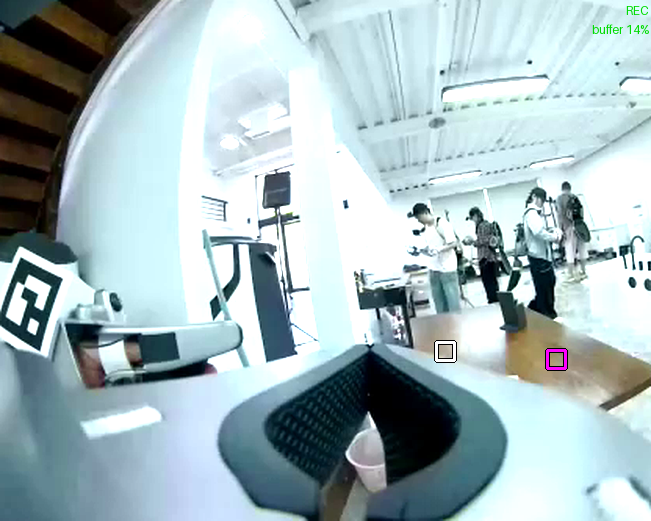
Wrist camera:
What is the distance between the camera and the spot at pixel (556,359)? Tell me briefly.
1.5 feet from the camera.
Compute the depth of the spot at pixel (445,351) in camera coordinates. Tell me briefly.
Estimated at 2.6 feet.
